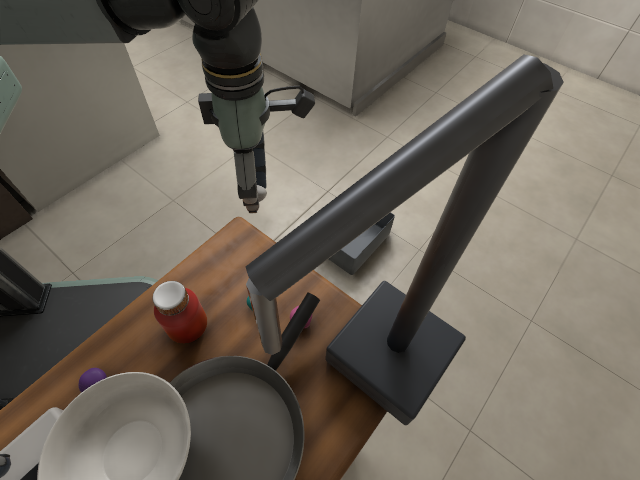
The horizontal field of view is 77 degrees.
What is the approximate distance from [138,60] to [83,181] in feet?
3.28

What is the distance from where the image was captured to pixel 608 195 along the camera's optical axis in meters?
1.92

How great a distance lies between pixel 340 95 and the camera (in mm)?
2144

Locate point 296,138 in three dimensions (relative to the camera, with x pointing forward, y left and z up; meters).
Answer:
(2.090, 0.122, 0.526)

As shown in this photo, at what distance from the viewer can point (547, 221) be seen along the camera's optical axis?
1822mm

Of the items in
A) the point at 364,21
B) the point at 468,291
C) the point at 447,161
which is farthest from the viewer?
the point at 364,21

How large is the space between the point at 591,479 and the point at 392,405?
3.869 ft

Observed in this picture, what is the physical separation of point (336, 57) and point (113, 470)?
6.408 ft

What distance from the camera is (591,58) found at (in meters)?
2.41

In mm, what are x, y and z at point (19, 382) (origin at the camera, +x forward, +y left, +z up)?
(1118, 832, -395)

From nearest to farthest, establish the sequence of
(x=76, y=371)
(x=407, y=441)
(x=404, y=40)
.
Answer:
(x=76, y=371)
(x=407, y=441)
(x=404, y=40)

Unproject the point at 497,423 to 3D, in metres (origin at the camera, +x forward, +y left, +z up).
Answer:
(1.333, -0.586, -0.606)

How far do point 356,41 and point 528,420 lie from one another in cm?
168.3

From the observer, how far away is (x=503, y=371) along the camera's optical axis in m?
1.43

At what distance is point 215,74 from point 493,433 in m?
1.39

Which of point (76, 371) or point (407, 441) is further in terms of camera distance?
point (407, 441)

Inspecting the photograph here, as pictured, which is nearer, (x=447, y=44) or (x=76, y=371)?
(x=76, y=371)

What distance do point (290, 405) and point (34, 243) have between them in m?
1.64

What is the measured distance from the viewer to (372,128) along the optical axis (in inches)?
84.63

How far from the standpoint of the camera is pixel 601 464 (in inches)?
50.10

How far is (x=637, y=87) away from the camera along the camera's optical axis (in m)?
2.36

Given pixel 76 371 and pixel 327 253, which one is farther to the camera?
pixel 76 371

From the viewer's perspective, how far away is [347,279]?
1.63 metres
